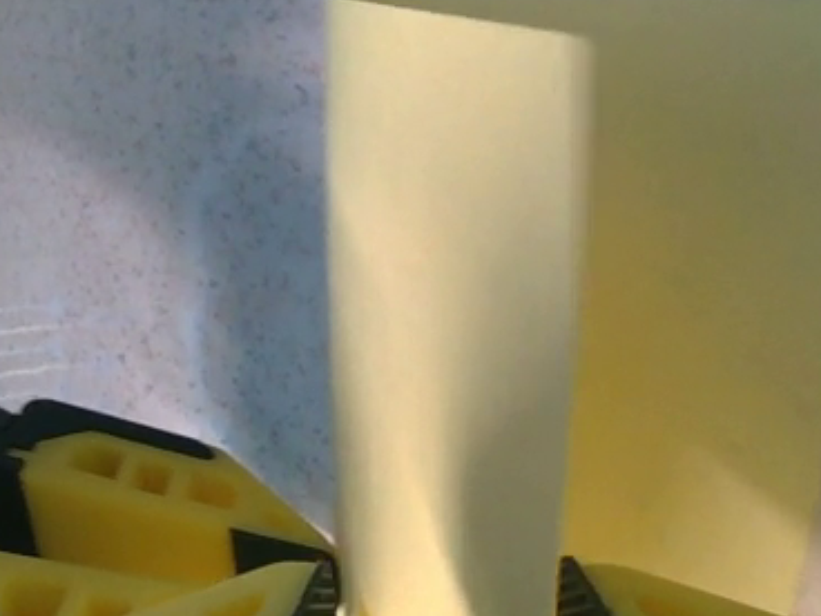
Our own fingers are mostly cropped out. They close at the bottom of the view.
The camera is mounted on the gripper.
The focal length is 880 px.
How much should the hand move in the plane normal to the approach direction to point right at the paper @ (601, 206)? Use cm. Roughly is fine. 2 to the right, then 3 up
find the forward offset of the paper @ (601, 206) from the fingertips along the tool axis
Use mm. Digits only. 34
